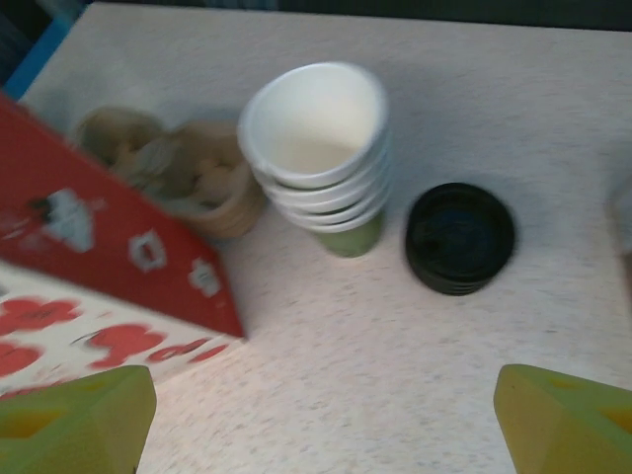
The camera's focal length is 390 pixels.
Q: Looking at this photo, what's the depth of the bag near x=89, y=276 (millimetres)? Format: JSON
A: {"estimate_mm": 204}
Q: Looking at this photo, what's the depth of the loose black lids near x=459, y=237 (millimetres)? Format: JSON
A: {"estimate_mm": 330}
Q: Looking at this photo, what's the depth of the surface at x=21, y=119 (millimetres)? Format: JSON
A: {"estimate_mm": 208}
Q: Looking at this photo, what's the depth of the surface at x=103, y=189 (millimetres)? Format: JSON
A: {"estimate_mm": 259}
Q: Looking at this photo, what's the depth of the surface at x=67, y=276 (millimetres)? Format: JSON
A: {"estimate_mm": 186}
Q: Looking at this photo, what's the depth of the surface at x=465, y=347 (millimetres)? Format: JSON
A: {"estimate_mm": 332}
